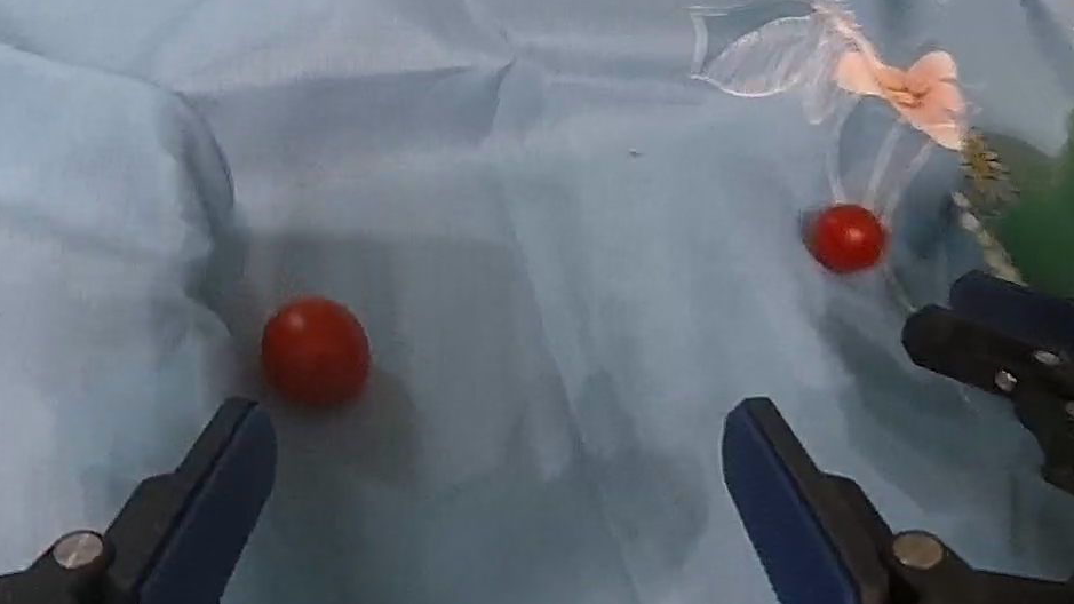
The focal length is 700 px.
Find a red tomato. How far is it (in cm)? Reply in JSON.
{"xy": [313, 346], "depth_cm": 16.1}
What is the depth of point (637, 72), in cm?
25.4
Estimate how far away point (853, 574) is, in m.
0.068
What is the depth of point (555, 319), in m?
0.207
